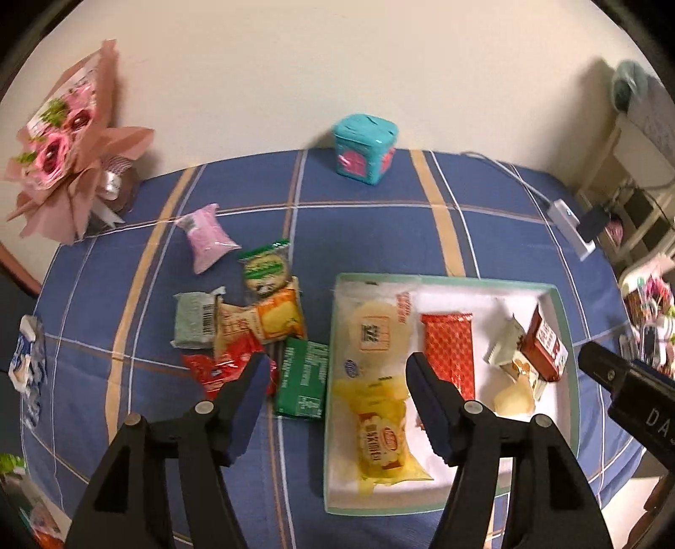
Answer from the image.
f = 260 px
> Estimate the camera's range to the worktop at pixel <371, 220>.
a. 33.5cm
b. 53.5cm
a
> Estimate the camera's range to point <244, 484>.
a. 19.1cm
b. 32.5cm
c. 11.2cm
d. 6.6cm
a
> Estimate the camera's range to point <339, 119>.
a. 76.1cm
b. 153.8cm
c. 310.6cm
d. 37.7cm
d
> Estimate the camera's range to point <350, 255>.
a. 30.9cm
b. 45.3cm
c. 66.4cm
a
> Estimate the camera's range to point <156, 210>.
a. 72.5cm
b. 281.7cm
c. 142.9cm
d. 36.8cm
d
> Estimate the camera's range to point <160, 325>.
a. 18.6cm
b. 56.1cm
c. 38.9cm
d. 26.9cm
d
